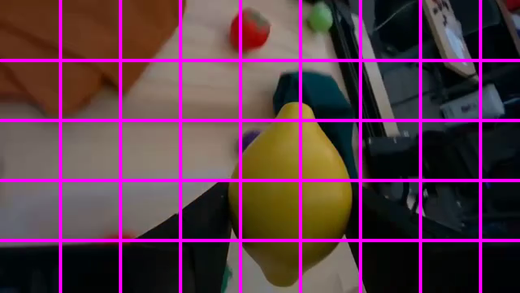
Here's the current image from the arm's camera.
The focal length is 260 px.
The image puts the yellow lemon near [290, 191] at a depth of 7.8 centimetres.
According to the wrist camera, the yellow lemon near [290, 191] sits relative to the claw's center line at 1.7 centimetres up.
